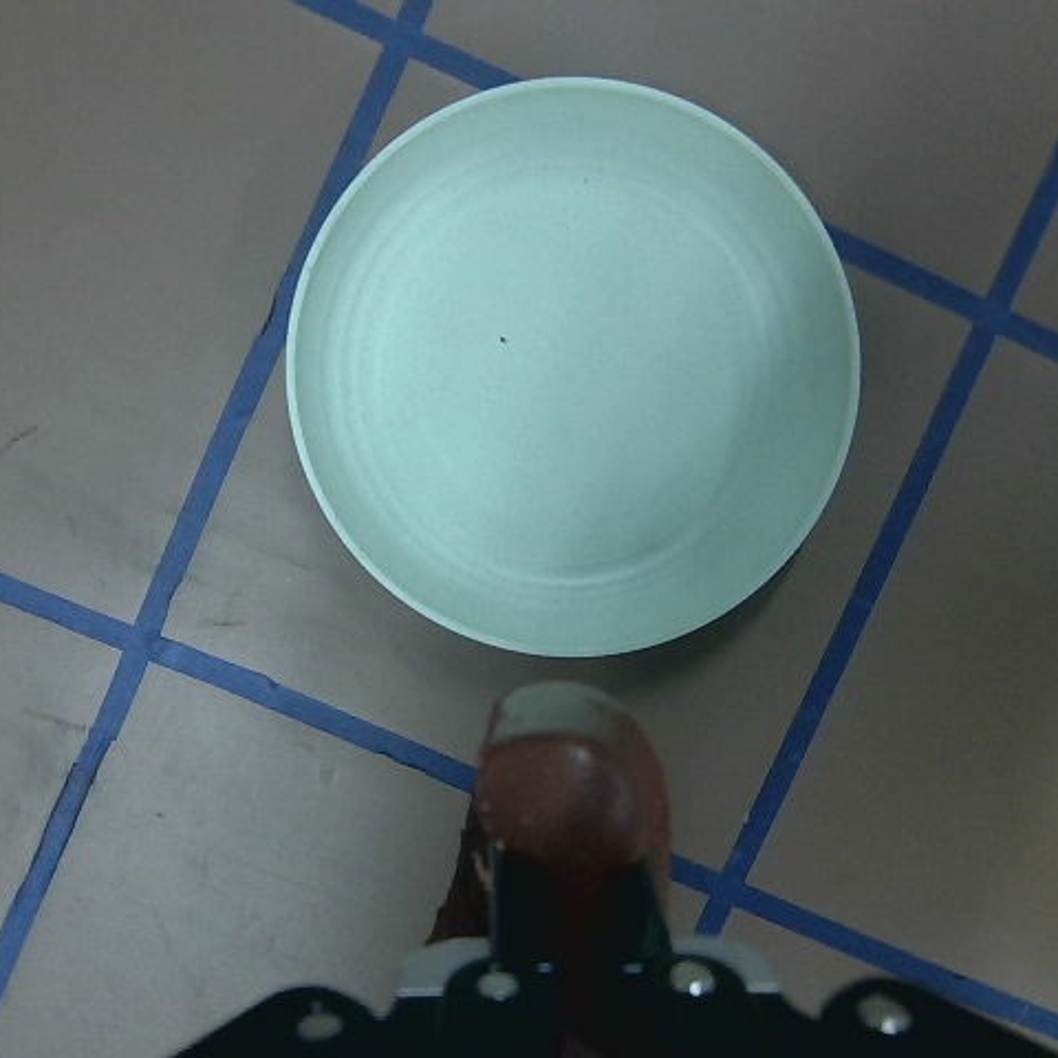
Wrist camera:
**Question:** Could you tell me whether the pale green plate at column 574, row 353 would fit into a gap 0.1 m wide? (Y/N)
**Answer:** N

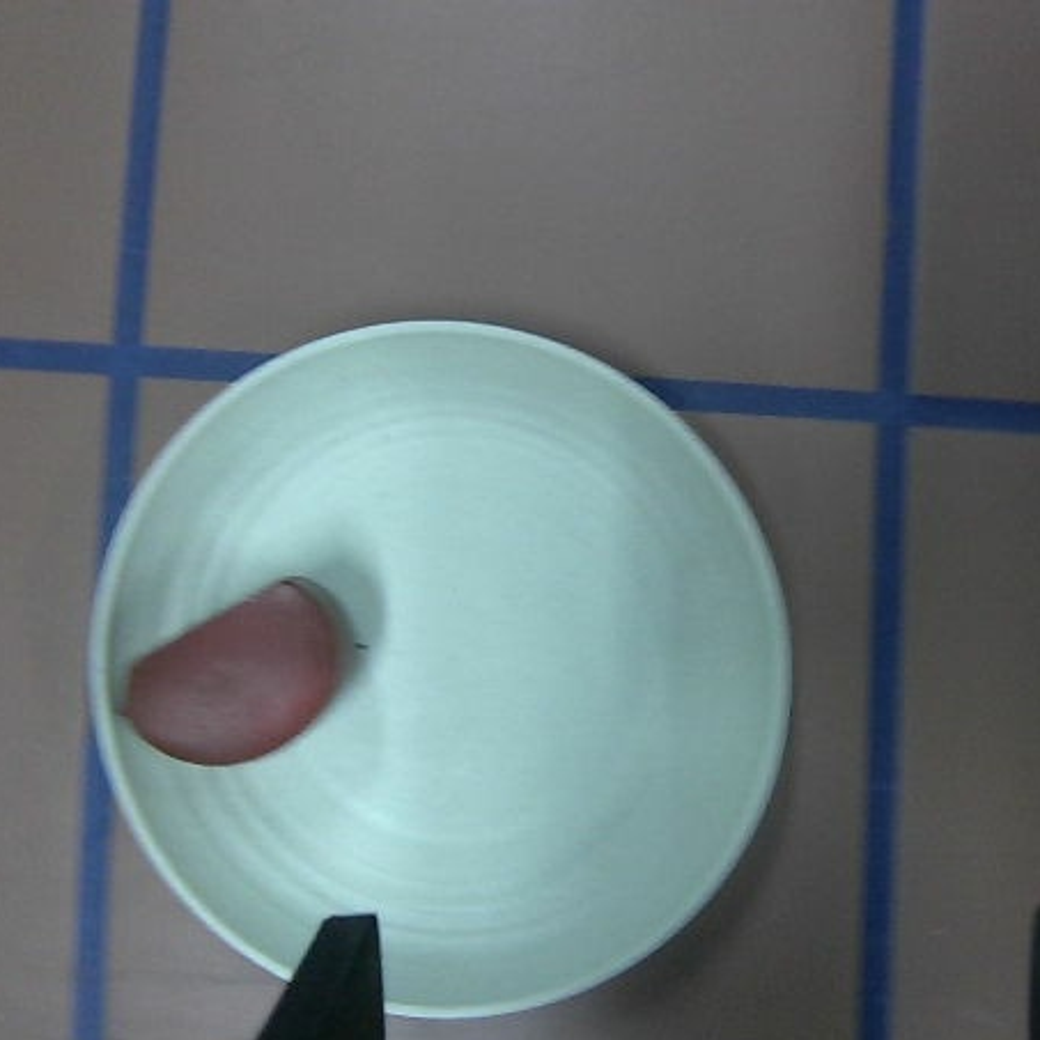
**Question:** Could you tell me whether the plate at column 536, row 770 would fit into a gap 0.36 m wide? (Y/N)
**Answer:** Y

